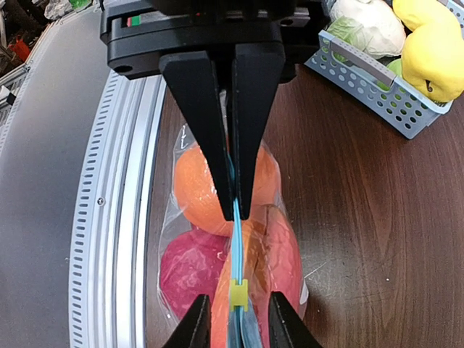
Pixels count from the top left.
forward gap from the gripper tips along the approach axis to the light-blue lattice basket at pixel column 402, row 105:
0.174 m.
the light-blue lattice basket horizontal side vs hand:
Right.
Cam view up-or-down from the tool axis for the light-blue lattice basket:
Up.
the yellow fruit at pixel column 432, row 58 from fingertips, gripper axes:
Right: 0.169 m, up: 0.118 m, forward: 0.115 m.
